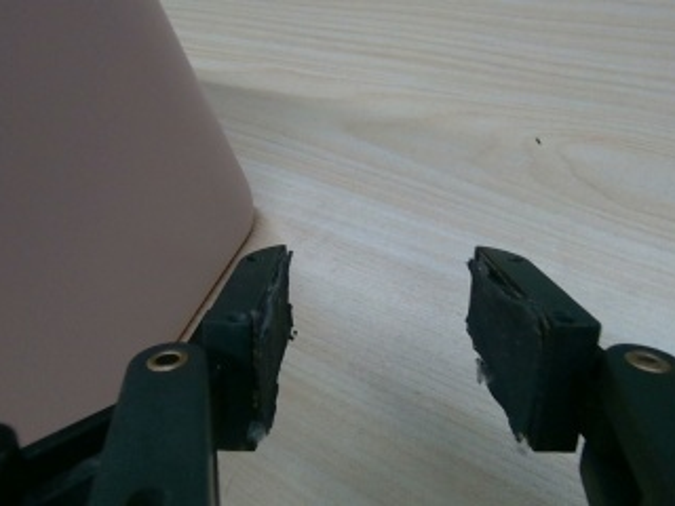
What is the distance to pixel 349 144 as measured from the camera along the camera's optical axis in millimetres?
198

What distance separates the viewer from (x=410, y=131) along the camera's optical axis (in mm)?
195

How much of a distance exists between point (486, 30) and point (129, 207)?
18.9cm

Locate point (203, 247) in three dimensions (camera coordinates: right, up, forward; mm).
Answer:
(-45, 2, 155)

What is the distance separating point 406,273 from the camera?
0.522ft

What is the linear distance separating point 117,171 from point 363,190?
0.309 ft

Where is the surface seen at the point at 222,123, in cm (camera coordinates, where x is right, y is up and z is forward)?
(-5.5, 6.3, 22.2)

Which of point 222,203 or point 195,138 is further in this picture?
point 222,203

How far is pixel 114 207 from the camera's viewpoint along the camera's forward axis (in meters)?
0.12

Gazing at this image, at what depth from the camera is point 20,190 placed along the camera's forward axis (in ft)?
0.31

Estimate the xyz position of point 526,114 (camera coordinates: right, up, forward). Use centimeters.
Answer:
(7.8, 5.7, 18.8)

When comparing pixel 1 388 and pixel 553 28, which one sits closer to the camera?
pixel 1 388

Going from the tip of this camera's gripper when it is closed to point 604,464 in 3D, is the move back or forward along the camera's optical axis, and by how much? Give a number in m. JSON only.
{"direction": "back", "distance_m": 0.048}

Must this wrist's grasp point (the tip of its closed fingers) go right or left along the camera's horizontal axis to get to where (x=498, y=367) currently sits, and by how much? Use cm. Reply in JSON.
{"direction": "right", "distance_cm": 2.0}

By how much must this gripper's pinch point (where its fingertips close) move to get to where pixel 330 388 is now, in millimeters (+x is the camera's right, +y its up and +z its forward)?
(-12, -36, 30)

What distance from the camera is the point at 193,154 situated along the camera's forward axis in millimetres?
137

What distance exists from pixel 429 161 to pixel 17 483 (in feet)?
0.54

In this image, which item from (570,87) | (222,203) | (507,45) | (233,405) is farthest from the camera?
(507,45)

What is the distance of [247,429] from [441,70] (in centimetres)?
18.9

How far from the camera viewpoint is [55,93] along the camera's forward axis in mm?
94

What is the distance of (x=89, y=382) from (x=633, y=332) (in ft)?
0.51

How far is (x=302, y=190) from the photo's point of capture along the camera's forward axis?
0.619ft

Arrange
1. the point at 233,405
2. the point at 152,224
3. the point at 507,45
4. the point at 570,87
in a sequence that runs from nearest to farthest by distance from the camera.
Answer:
the point at 233,405 < the point at 152,224 < the point at 570,87 < the point at 507,45

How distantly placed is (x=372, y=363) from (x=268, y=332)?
71mm

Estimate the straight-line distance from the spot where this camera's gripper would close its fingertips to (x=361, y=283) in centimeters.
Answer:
4.8

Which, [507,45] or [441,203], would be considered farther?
[507,45]

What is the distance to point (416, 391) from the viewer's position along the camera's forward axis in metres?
0.14
